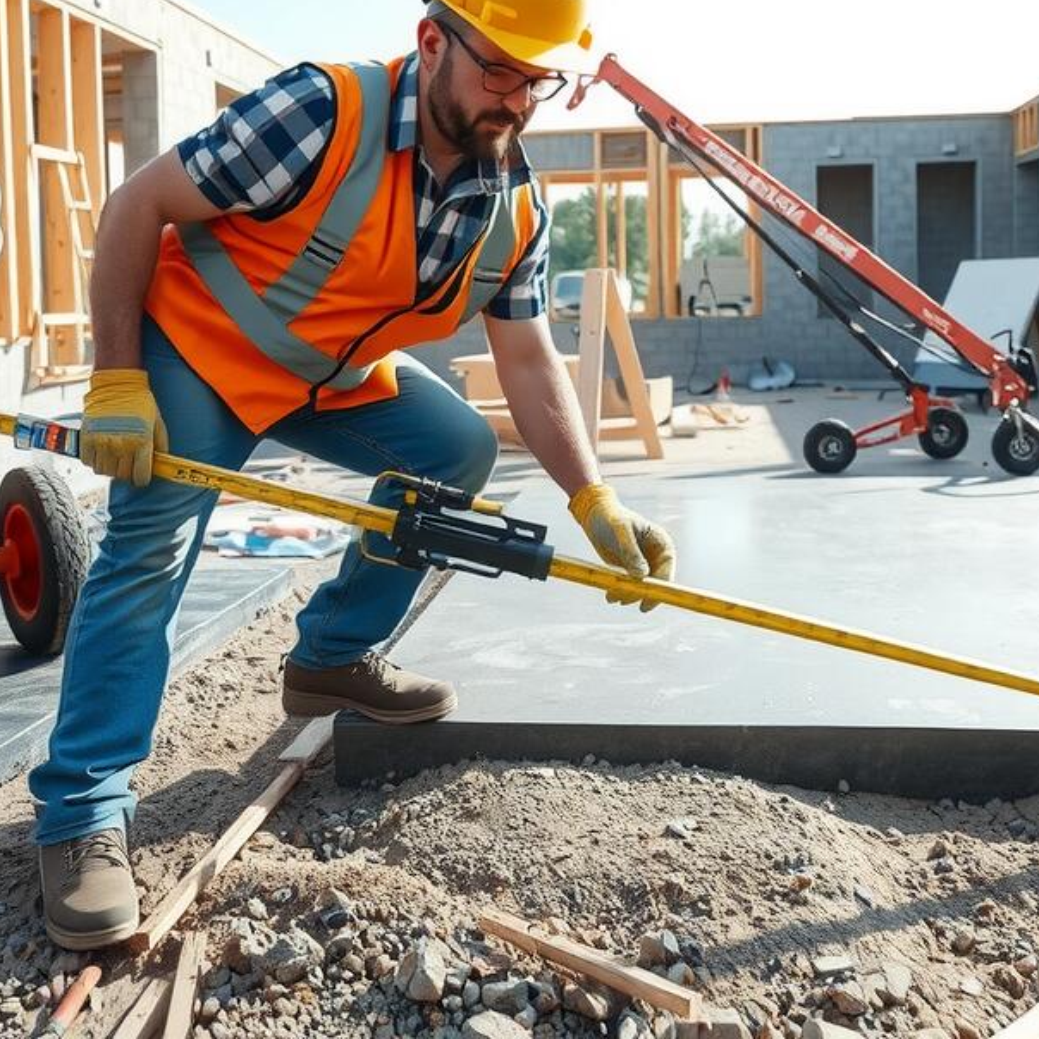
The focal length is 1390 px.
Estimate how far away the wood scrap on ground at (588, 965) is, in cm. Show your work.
Edges: (477, 915), (703, 1012)
Physical size ≈ 34.2 cm
Apparent size = √((703 − 477)² + (1012 − 915)²) = 246 px
Depth = focal length × physical size / apparent size = 1390 × 34.2 / 246 = 193.2 cm
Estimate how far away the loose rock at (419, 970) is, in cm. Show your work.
Edges: (424, 936), (424, 1004)
Physical size ≈ 9.6 cm
Apparent size = 1004 − 936 = 68 px
Depth = focal length × physical size / apparent size = 1390 × 9.6 / 68 = 196.2 cm
